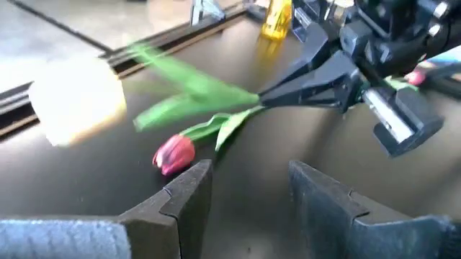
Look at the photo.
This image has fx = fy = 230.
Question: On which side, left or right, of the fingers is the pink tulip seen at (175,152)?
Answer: Left.

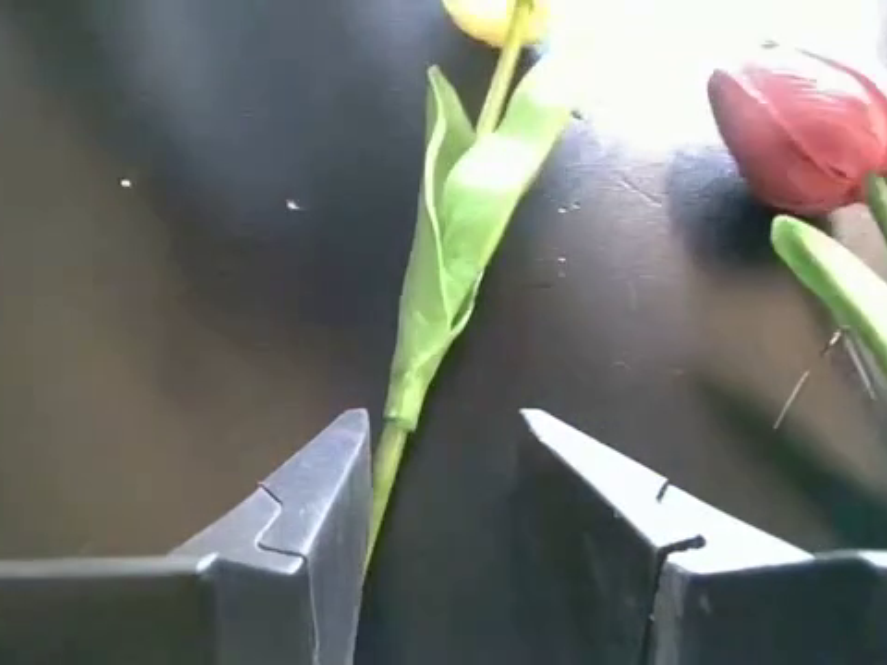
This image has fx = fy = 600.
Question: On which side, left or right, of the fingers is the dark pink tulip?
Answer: Right.

